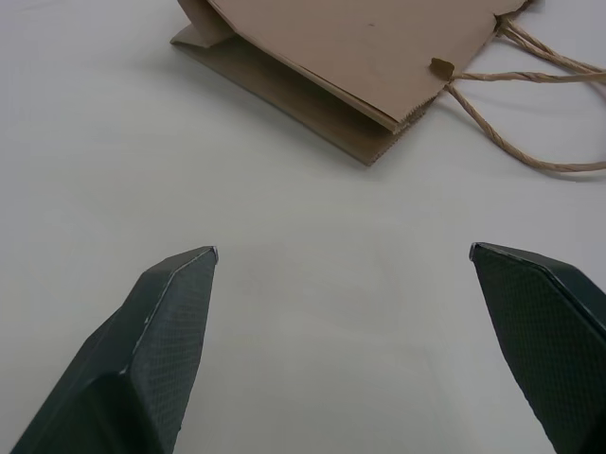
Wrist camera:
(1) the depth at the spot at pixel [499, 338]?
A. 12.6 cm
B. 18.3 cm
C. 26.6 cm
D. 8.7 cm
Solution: D
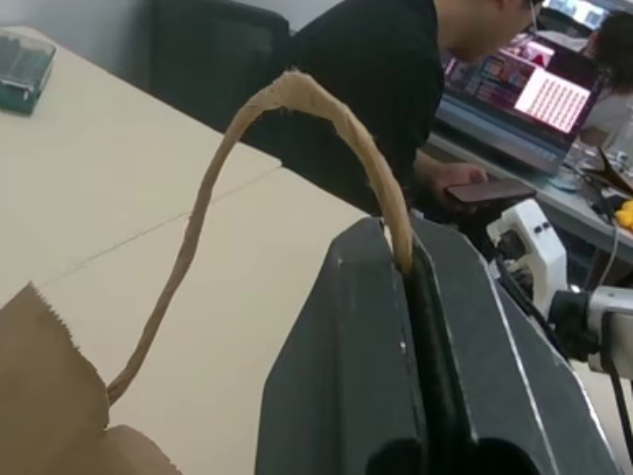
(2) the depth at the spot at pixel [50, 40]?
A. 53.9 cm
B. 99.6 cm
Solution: B
